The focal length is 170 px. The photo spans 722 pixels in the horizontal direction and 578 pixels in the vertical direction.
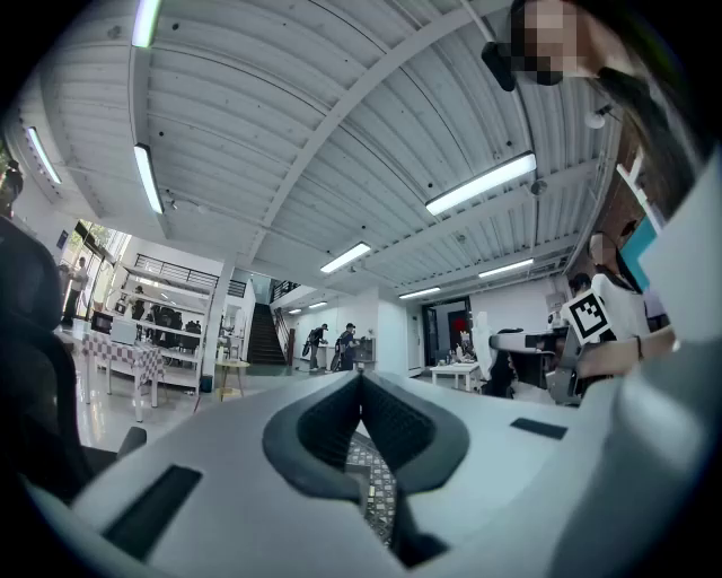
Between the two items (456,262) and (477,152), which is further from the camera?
(456,262)

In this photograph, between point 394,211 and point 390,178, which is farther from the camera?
point 394,211

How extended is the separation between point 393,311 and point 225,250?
4357 mm

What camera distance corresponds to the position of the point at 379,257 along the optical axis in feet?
10.59

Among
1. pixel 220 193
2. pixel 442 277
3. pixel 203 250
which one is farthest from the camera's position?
pixel 442 277

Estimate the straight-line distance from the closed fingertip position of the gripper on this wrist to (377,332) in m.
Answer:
4.20

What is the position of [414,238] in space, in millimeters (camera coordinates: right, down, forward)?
(914, -818, 2698)

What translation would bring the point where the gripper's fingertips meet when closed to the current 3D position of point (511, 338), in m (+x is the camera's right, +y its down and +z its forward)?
(0.229, 0.025, 0.098)

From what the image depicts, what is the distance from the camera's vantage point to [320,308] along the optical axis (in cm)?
530.7

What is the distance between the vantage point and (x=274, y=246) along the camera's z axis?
3.02 m

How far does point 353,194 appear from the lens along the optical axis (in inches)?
77.67

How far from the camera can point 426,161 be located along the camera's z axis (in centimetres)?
149.1

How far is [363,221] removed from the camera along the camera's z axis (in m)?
2.45

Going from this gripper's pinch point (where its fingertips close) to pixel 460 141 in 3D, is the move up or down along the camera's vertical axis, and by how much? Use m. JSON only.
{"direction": "up", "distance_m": 1.483}

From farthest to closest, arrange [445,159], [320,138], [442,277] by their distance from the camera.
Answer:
1. [442,277]
2. [445,159]
3. [320,138]

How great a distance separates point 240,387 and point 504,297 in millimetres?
6278

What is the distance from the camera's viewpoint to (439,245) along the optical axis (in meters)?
2.95

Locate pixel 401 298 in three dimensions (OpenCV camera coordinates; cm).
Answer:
(122.8, 31.9, 495.4)

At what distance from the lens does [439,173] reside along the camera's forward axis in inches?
62.93

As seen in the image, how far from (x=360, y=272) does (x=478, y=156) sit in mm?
3151

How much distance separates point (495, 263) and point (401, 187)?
3.06 m

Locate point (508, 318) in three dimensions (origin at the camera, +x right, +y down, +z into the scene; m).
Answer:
(4.028, 0.844, 3.722)

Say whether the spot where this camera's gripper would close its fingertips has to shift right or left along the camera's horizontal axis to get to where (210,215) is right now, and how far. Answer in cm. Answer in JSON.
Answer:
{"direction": "left", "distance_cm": 232.2}

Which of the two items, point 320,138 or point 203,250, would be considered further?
point 203,250

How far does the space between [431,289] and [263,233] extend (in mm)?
3749

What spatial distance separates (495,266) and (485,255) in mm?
428

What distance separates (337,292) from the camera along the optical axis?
474.6 centimetres
